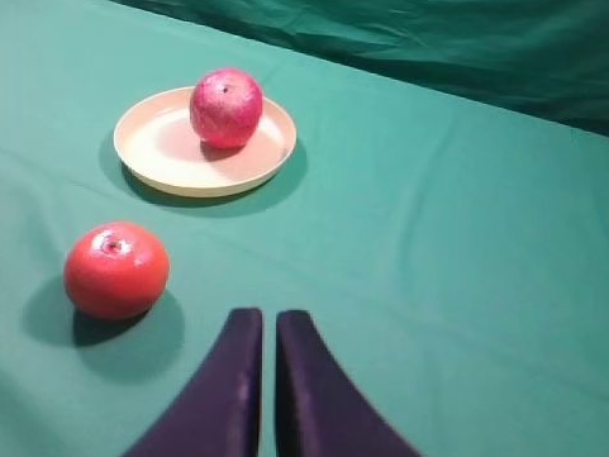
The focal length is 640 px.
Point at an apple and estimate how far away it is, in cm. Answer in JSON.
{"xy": [226, 109], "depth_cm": 61.4}
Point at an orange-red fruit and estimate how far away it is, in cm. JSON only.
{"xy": [115, 271], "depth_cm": 45.1}
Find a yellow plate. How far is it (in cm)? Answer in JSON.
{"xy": [150, 142], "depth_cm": 66.3}
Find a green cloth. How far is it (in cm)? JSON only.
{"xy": [469, 241], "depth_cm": 57.7}
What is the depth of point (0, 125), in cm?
67.9
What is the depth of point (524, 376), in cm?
47.0
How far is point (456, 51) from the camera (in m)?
0.782
